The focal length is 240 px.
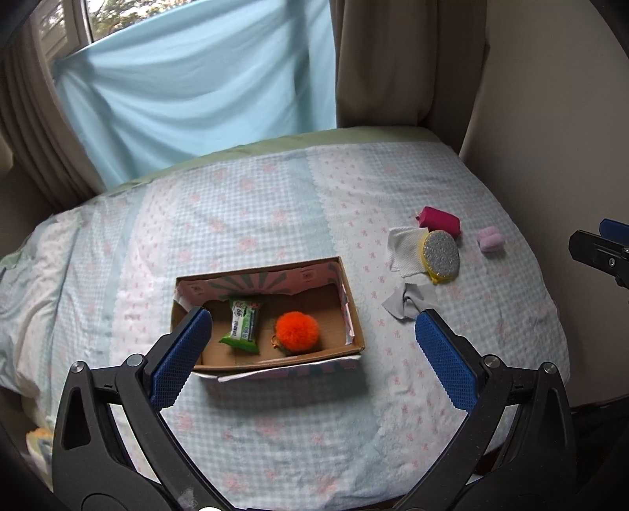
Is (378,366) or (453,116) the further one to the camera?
(453,116)

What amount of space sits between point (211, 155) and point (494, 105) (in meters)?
1.078

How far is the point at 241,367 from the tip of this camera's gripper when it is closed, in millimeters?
264

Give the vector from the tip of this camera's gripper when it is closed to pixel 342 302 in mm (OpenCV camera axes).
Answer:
(52, 80, 310)

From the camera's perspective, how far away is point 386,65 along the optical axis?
2.080 ft

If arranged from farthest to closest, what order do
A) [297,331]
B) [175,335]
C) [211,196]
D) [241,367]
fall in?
1. [211,196]
2. [297,331]
3. [241,367]
4. [175,335]

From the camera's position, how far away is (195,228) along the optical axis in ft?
1.982

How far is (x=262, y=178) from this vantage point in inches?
27.11

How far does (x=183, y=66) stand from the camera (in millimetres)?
665

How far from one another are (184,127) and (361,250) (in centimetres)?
93.0

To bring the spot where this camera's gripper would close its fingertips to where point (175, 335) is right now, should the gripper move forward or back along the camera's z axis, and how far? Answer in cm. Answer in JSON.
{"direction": "back", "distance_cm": 4.6}

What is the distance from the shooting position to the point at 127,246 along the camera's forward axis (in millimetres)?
582

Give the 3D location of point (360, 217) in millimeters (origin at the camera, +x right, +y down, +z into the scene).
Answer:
(112, -59, 592)

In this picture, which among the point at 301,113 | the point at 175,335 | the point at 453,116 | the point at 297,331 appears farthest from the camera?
the point at 301,113

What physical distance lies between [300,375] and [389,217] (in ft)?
1.375

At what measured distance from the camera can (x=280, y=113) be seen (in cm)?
96.4

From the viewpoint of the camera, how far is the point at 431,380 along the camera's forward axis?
0.361m

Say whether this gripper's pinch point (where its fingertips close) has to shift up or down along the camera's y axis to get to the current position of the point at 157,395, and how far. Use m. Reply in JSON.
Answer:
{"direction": "down", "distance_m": 0.020}

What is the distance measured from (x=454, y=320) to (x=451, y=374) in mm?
440

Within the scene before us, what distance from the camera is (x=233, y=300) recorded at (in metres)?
0.449

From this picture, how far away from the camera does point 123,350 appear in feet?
1.329

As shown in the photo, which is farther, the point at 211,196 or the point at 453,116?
the point at 453,116

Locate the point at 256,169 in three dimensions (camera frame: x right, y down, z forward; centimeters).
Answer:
(-17.9, -22.0, 71.2)

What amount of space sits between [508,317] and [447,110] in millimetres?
800

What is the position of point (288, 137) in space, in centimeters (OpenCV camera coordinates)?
(-9.5, -37.5, 82.0)

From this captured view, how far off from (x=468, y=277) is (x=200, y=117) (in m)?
1.125
